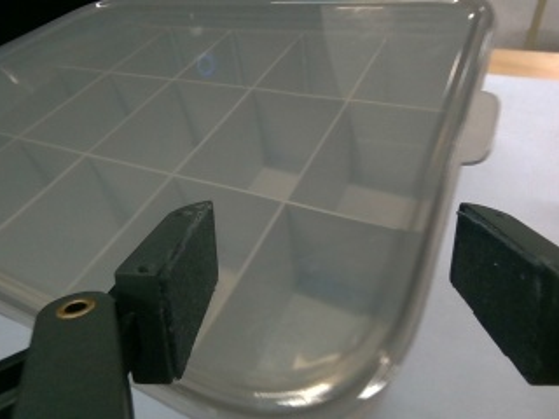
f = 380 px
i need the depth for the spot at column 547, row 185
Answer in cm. 20.9 centimetres
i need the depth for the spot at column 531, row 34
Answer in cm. 140.5 centimetres
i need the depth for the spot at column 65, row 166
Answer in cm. 22.5 centimetres
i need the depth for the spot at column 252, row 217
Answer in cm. 17.2 centimetres
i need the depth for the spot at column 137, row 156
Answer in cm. 22.8 centimetres
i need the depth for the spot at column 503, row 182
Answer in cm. 21.8 centimetres
